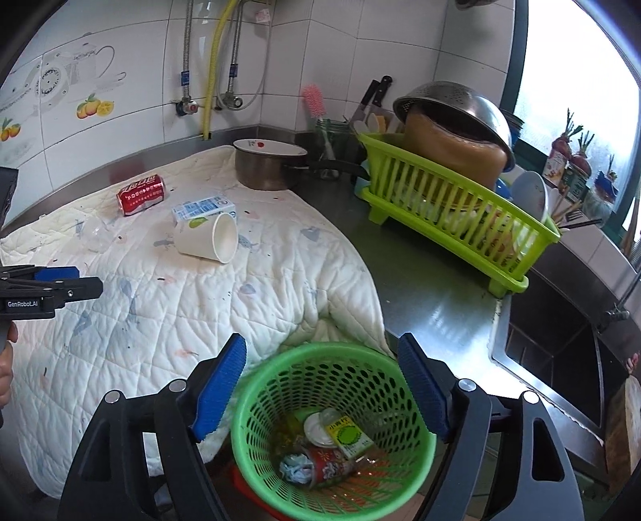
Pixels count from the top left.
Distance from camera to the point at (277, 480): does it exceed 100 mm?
Yes.
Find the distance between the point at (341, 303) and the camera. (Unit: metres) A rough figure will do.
About 0.34 m.
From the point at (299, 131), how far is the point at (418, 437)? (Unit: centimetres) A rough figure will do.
About 76 cm.
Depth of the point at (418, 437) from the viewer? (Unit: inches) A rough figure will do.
About 11 in.
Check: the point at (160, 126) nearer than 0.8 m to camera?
Yes.
